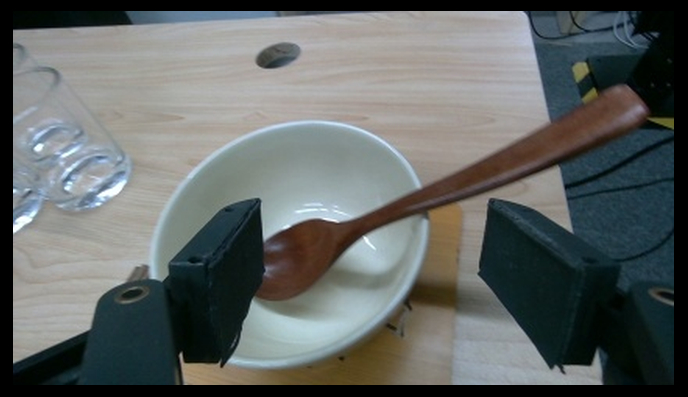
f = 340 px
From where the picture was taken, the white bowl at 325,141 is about 18.3 centimetres away.
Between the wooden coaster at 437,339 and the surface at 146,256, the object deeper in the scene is the surface at 146,256.
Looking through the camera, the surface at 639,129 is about 97.6 centimetres away.
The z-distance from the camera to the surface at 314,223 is 17.4 centimetres.
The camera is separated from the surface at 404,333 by 17.4 centimetres.
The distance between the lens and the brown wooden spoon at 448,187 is 12.7 centimetres.
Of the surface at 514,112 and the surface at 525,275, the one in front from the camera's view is the surface at 525,275.
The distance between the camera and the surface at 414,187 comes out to 14.8 centimetres.
